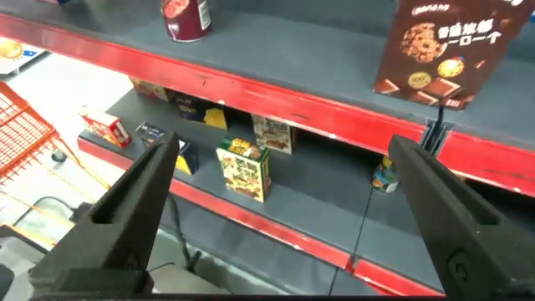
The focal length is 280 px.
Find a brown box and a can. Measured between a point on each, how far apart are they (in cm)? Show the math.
Brown box: at (452, 34), depth ≈ 22.1 cm
Can: at (185, 12), depth ≈ 34.1 cm
Offset across the image ≈ 26.5 cm
Depth offset = 34.1 - 22.1 = 12.0 cm
Total distance = sqrt(offset across the image^2 + depth offset^2) = sqrt(26.5^2 + 12.0^2) = 29.1 cm
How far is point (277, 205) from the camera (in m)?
0.65
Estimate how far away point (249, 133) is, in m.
0.78
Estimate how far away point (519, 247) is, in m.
0.07
